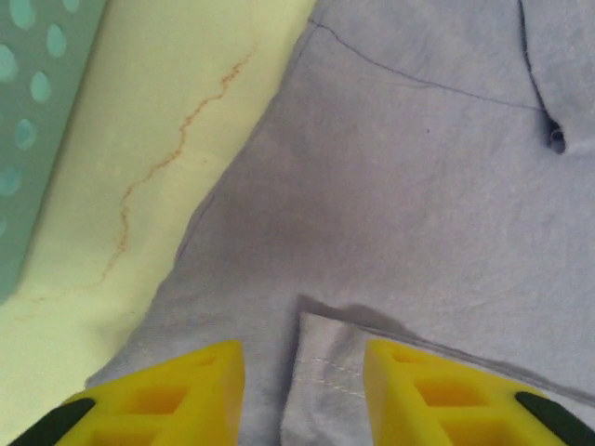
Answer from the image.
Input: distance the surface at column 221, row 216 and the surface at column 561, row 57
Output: ~14.5 cm
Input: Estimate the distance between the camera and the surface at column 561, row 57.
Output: ~14.2 cm
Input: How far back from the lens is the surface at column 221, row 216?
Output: ~13.2 cm
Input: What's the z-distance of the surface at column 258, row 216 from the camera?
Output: ~13.3 cm
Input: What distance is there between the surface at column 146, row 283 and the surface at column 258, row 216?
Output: ~4.7 cm
